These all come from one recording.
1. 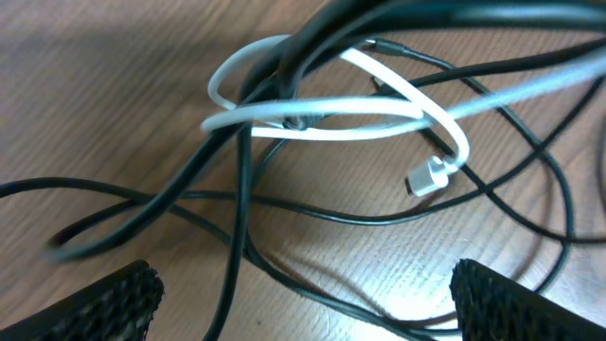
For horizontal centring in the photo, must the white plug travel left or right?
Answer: left
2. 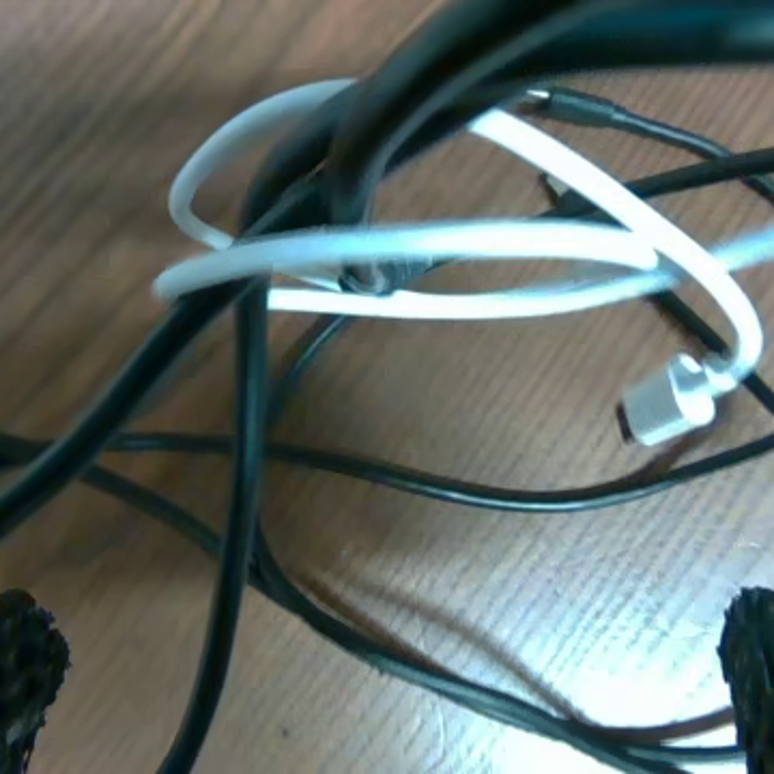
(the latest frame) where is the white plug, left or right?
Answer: right
